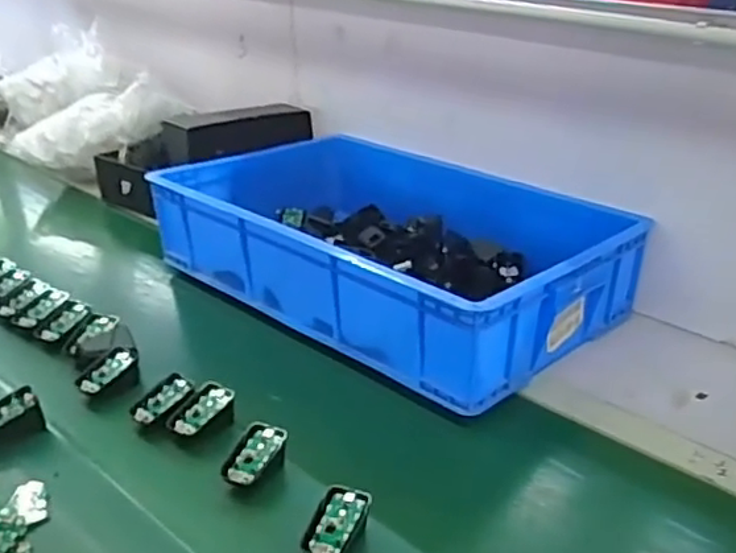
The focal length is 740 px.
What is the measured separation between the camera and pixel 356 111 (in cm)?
140.3

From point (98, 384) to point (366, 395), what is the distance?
32.5 cm

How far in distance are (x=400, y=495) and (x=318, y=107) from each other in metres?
0.803

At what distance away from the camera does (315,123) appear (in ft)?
4.768

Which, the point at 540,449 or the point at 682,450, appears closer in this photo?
the point at 682,450

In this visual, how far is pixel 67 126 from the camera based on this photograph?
5.015ft

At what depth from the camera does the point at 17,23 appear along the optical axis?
216.8 cm

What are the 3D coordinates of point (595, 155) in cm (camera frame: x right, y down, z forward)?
(34.0, -17.9, 108.8)

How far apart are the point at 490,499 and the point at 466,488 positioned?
33 millimetres

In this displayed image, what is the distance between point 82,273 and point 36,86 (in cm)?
44.6

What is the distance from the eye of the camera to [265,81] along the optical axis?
60.00 inches

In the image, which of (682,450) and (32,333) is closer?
(682,450)

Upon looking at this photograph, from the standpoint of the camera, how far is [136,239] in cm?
156.7

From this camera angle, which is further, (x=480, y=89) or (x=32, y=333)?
(x=480, y=89)

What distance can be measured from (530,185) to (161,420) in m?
0.675

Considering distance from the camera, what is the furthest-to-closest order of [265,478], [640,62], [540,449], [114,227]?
[114,227], [640,62], [540,449], [265,478]

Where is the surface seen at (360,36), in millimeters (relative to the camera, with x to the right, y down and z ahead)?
(-7, -413, 1340)

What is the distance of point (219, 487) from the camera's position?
0.754m

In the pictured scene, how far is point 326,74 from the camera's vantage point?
140.7cm

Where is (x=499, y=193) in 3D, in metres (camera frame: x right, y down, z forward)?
(0.219, -0.135, 1.218)

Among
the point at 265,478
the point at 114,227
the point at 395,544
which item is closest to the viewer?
the point at 395,544

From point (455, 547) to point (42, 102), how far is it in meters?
1.512

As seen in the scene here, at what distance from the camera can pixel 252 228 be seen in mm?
1018
